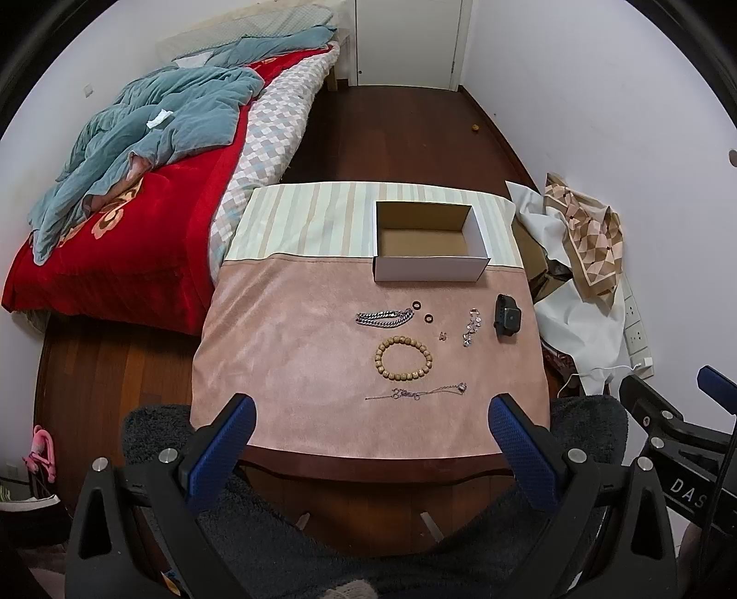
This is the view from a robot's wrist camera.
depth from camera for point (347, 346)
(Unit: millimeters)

roughly 422mm

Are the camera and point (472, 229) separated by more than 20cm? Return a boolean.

true

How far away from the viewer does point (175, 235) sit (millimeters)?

roughly 457mm

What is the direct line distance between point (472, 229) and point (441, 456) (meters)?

roughly 0.391m

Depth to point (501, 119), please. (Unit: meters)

roughly 1.339m

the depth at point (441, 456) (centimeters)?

roughly 35.3cm

